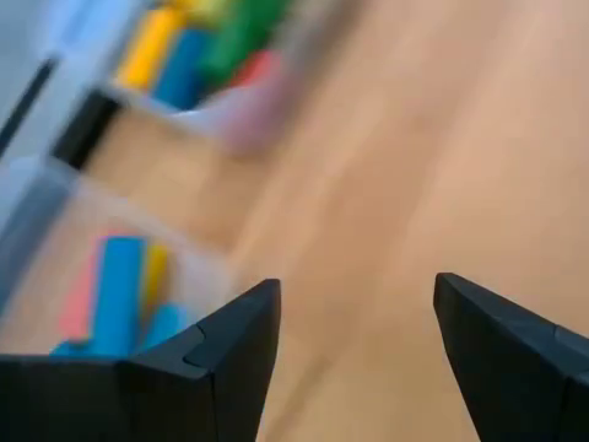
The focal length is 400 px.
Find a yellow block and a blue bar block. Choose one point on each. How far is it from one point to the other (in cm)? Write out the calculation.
Yellow block: at (163, 20), depth ≈ 28.6 cm
Blue bar block: at (117, 311), depth ≈ 24.3 cm
Offset across the image ≈ 20.2 cm
Depth offset = 28.6 − 24.3 = 4.3 cm
Total distance = √(offset across the image² + depth offset²) = √(20.2² + 4.3²) = 20.7 cm
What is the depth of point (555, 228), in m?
0.232
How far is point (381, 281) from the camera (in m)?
0.248
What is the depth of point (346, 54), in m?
0.284
